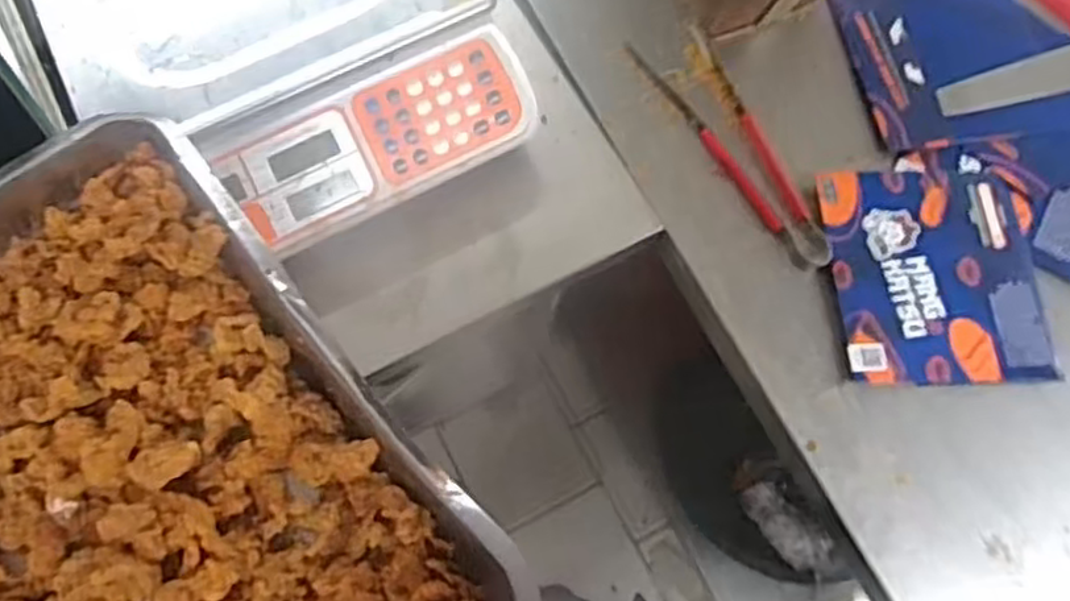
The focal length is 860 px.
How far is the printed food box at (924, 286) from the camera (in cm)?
67.8
